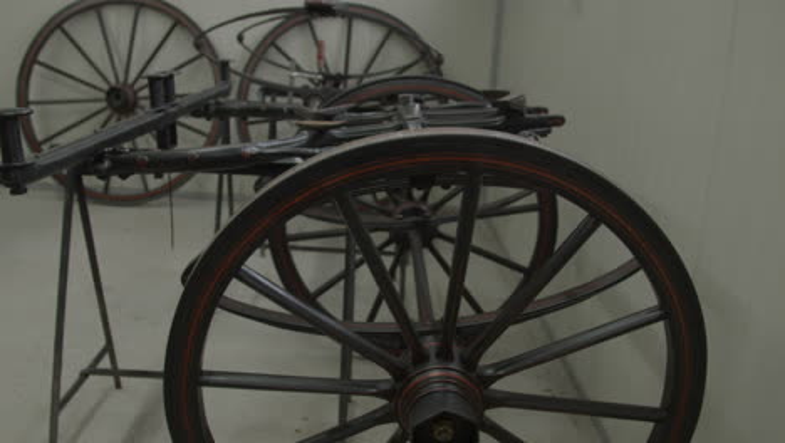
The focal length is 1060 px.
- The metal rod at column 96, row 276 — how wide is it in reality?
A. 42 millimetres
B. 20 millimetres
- B. 20 millimetres
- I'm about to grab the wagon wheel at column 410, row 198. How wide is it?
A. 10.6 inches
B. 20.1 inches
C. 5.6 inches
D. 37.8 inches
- D. 37.8 inches
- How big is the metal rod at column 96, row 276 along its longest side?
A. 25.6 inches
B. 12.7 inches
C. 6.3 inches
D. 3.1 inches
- A. 25.6 inches
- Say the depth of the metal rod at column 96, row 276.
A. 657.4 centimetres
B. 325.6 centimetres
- B. 325.6 centimetres
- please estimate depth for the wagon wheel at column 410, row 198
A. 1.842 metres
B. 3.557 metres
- B. 3.557 metres
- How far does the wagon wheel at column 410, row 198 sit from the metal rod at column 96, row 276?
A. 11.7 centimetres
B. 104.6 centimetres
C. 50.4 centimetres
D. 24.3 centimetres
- B. 104.6 centimetres
